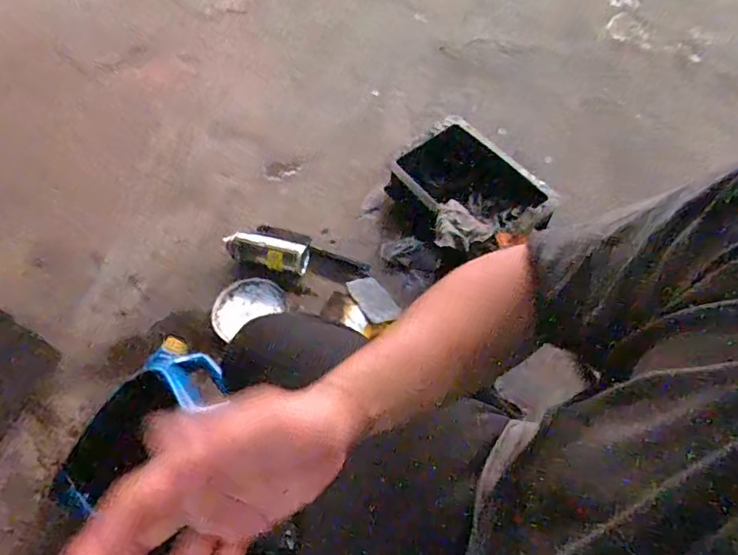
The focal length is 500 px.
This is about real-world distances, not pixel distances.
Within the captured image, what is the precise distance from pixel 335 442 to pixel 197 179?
1111 millimetres

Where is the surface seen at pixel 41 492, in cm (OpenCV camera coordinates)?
(-55.6, 36.5, 83.3)

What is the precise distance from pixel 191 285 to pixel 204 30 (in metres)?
0.921

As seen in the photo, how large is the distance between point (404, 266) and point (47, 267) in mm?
809

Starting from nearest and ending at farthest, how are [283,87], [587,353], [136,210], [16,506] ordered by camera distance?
[587,353], [16,506], [136,210], [283,87]

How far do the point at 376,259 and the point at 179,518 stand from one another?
81.9cm

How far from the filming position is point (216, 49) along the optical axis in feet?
5.092

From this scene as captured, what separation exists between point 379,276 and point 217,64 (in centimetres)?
99.6

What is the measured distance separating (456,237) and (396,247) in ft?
0.556

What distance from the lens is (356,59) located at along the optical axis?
134.0cm

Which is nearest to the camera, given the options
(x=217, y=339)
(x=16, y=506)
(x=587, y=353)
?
(x=587, y=353)

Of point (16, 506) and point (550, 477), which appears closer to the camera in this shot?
point (550, 477)

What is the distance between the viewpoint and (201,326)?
1.013 meters

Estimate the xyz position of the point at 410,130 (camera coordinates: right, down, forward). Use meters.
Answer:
(0.118, -0.422, 1.429)

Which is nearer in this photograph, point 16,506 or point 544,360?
point 544,360

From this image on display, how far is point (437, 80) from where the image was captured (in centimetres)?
128.9

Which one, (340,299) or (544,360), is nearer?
(544,360)

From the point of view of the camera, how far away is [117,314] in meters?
1.034

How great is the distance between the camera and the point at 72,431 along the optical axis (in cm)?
90.5

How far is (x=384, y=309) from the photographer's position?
3.240 feet

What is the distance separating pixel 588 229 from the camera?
904 millimetres

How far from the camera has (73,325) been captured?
102.6 centimetres

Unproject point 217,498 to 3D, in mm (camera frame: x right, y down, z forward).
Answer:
(-87, 126, 281)
